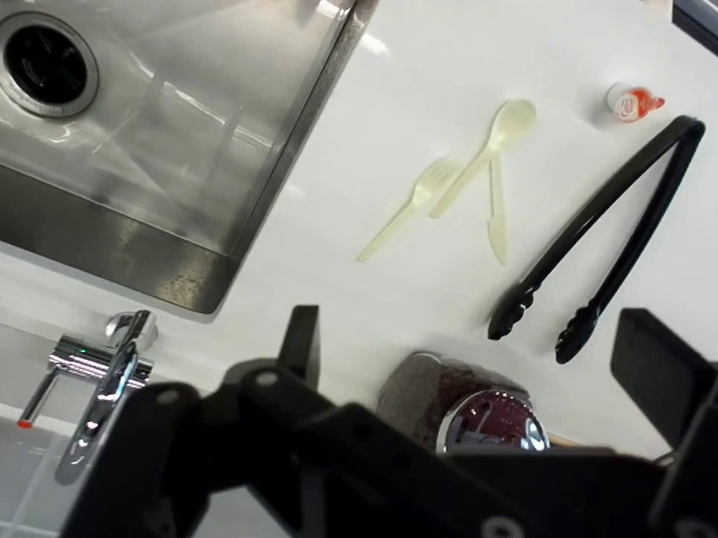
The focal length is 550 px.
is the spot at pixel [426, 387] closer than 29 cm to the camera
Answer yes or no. no
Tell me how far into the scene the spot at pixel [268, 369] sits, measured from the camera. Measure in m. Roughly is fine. 0.12 m, roughly.
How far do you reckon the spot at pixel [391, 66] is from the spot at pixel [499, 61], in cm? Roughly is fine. Roughly 10 cm.
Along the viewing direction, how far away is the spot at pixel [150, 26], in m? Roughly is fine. 0.62 m.
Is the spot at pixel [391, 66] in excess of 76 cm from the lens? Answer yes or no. no
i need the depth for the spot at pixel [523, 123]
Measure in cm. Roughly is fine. About 53 cm.
